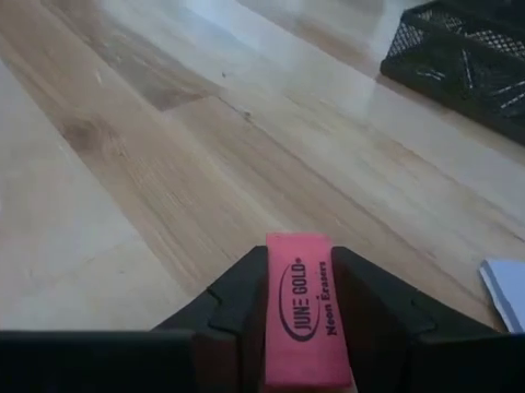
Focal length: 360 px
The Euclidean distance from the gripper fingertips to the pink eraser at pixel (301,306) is 20 mm.
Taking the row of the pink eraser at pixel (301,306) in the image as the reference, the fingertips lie above it.
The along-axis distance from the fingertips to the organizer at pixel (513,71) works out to 97 mm.
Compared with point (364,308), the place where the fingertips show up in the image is higher.
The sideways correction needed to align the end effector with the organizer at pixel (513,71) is 116 mm right.
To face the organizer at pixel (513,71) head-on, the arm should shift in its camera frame up.
